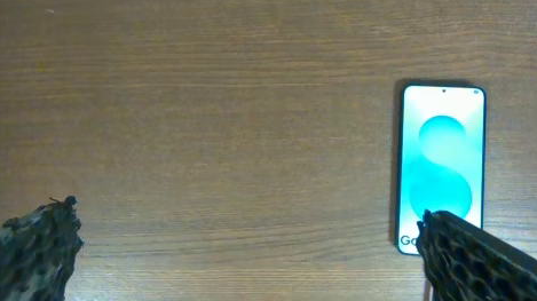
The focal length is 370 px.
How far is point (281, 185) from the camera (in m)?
0.36
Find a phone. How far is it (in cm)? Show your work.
Position in the image: (442, 110)
Edge pixels: (399, 169), (484, 171)
Size in pixels = √((484 − 399)² + (171 − 169)²) = 85 px
Actual size ≈ 7.6 cm
Depth = focal length × actual size ÷ size in pixels = 370 × 7.6 ÷ 85 = 33.1 cm
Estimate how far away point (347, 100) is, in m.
0.36
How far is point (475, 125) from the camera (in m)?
0.34
